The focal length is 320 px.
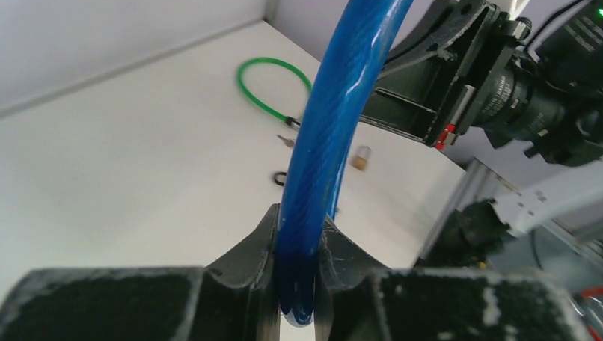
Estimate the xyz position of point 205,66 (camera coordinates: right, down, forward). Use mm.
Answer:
(-231, -249, 769)

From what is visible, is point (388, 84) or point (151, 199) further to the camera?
point (151, 199)

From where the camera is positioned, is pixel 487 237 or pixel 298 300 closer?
pixel 298 300

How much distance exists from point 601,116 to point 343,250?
0.31m

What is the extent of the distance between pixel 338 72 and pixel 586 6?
273 millimetres

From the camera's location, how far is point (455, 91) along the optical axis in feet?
0.74

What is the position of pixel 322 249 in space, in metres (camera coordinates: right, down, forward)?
(0.006, 0.022, 0.091)

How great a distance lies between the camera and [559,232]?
768mm

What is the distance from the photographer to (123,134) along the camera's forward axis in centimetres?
59.9

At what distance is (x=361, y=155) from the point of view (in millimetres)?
732

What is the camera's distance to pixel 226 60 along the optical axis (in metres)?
0.80

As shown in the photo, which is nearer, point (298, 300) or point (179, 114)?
point (298, 300)

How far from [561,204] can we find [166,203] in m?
0.62

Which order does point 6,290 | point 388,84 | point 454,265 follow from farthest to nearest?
point 454,265, point 6,290, point 388,84

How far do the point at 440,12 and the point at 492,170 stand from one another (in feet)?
2.39

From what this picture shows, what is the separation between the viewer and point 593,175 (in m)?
0.45

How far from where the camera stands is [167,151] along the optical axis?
23.81 inches

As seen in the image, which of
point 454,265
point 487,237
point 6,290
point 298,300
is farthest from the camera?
point 454,265

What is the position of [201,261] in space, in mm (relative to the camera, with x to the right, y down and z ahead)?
(-158, 143, 506)

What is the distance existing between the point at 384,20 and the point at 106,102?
27.47 inches

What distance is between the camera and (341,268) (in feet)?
0.24

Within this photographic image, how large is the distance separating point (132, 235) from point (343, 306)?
533mm

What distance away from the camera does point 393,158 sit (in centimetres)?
76.4
